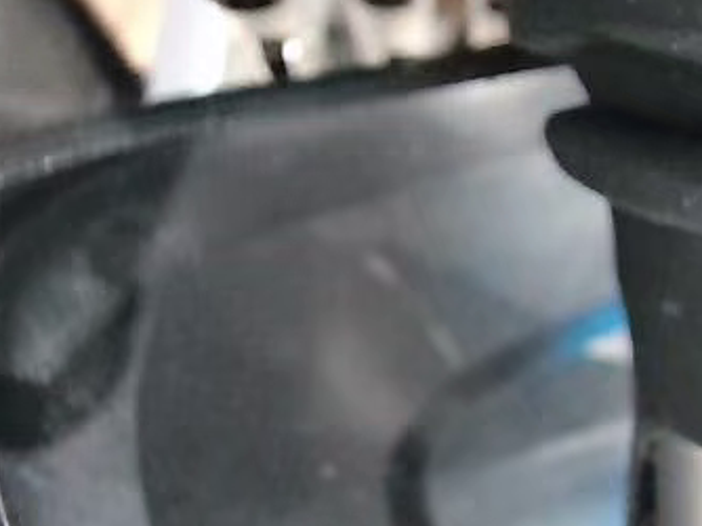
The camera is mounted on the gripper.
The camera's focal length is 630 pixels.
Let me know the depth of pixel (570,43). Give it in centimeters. 6.4 cm
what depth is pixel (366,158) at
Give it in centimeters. 14.2 cm
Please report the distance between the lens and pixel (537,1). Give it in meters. 0.064 m
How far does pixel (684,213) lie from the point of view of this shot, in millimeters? 59 mm
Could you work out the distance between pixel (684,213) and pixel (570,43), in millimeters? 21 mm
